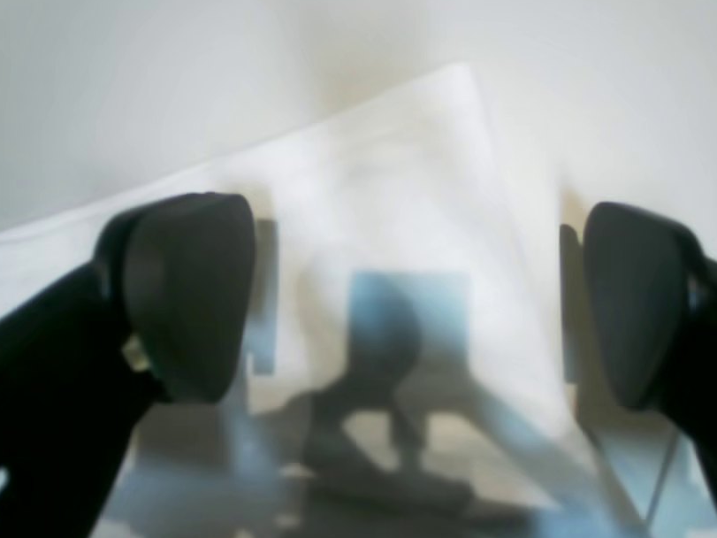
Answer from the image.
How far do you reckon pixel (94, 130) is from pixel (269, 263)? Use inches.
2.7 inches
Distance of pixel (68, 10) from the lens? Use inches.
6.3 inches
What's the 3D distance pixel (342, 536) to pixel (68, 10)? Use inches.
7.1 inches
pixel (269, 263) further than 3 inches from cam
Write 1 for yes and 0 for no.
1
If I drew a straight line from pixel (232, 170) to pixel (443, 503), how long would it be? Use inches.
4.6 inches
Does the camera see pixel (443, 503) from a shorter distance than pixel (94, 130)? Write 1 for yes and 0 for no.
1
